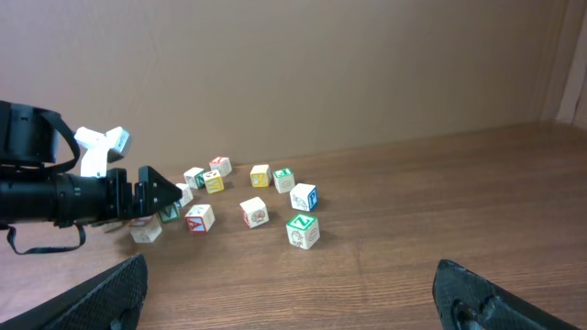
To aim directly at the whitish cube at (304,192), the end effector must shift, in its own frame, down.
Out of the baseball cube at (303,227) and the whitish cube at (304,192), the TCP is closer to the baseball cube.
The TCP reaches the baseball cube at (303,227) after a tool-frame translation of 1.4 cm to the right, 15.3 cm down and 23.1 cm forward.
